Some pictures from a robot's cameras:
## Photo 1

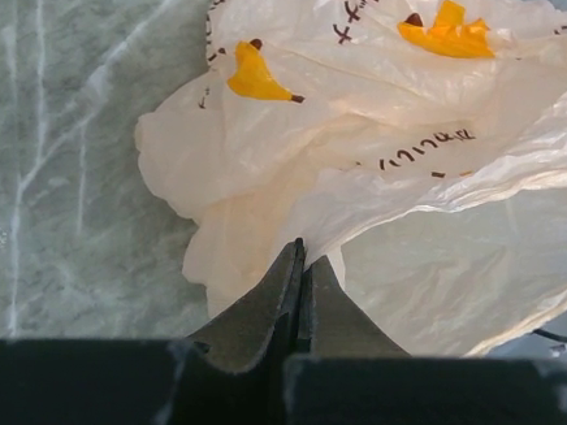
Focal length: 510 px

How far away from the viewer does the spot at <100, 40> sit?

268 mm

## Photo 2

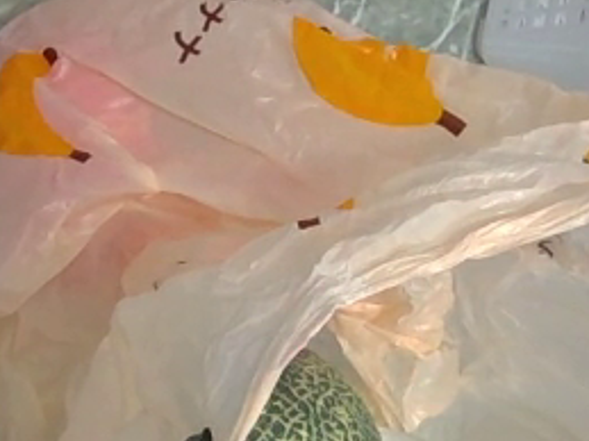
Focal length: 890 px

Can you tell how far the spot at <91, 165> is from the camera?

235 mm

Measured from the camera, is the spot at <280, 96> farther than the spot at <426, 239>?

yep

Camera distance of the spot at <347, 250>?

162 mm

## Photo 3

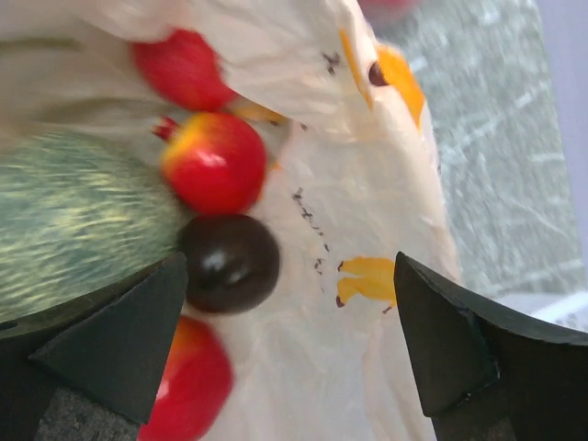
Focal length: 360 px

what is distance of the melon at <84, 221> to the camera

167 mm

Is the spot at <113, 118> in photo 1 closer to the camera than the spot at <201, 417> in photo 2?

nope

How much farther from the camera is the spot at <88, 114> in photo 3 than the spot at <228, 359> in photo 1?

172 mm

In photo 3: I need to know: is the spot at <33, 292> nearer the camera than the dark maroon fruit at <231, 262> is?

yep

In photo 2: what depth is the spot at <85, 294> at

228 mm

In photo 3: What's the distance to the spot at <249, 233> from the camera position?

224 mm

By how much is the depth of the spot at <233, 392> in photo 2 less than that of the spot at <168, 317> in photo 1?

185 mm

